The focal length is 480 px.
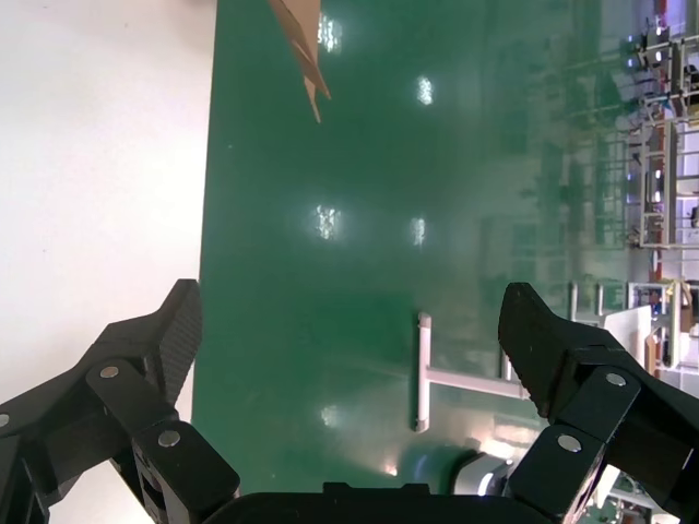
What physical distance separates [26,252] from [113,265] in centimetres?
4.5

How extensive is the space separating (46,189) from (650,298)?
5.137 metres

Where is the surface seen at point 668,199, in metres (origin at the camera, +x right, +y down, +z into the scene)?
(2.892, -0.569, 4.456)

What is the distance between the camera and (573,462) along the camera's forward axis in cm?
8.2

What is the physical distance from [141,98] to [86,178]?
0.061 metres

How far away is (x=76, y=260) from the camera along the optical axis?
25.7 centimetres

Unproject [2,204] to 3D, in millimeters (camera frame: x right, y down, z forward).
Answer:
(-175, -29, 230)

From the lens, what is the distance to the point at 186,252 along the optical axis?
30.9cm

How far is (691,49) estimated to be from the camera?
14.090 ft

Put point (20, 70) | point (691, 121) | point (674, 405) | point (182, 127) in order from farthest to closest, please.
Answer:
1. point (691, 121)
2. point (182, 127)
3. point (20, 70)
4. point (674, 405)

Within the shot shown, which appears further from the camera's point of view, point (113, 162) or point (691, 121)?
point (691, 121)

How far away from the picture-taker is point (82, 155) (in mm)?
257

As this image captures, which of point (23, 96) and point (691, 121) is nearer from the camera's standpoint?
point (23, 96)

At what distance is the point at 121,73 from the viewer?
0.895ft

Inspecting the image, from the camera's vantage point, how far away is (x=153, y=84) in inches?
11.33

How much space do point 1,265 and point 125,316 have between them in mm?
70

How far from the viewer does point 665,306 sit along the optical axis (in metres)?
4.405

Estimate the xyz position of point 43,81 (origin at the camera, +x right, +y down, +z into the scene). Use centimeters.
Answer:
(-16.2, -9.5, 24.2)

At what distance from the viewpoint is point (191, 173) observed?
0.310 m

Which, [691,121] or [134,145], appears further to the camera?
[691,121]

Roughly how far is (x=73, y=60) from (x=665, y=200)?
5207 millimetres

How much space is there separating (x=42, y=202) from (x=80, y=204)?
0.063 ft

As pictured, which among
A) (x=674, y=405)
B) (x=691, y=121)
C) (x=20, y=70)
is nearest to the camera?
(x=674, y=405)
